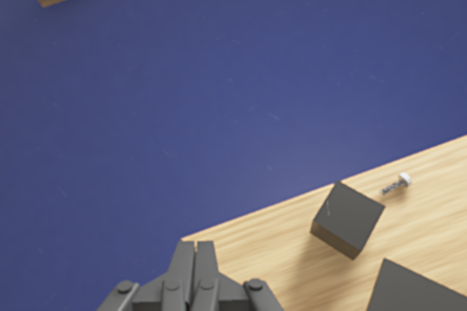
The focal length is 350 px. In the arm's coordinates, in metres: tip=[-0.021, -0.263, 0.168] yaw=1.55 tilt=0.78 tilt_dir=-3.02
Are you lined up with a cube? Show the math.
Cube: at (346, 220)
Going straight down, the gripper lands at: (227, 287)
Gap right in the image ≈ 0.073 m
Gap up in the image ≈ 0.029 m
Image right, in the arm's axes = (cos(yaw), sin(yaw)) = (cos(1.55), sin(1.55)) = (0.021, 1.000)
Image up, in the arm's axes = (-sin(yaw), cos(yaw)) = (-1.000, 0.021)
Move = gap right × image right + gap up × image up = 0.073 × (0.021, 1.000) + 0.029 × (-1.000, 0.021) = (-0.027, 0.074) m
Goal = tip + move = (-0.021, -0.263) + (-0.027, 0.074) = (-0.048, -0.189) m
Length of the move = √((-0.027)² + 0.074²) = 0.079 m
Lined up (within 0.02 m)? 0.079 ≥ 0.02, so no
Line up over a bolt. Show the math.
Bolt: at (402, 181)
Going straight down, the gripper lands at: (227, 287)
Gap right in the image ≈ 0.117 m
Gap up in the image ≈ 0.057 m
Image right, in the arm's axes = (cos(yaw), sin(yaw)) = (cos(1.55), sin(1.55)) = (0.021, 1.000)
Image up, in the arm's axes = (-sin(yaw), cos(yaw)) = (-1.000, 0.021)
Move = gap right × image right + gap up × image up = 0.117 × (0.021, 1.000) + 0.057 × (-1.000, 0.021) = (-0.055, 0.118) m
Goal = tip + move = (-0.021, -0.263) + (-0.055, 0.118) = (-0.076, -0.145) m
Length of the move = √((-0.055)² + 0.118²) = 0.130 m
Lined up before moving (within 0.02 m)? 0.130 ≥ 0.02, so no
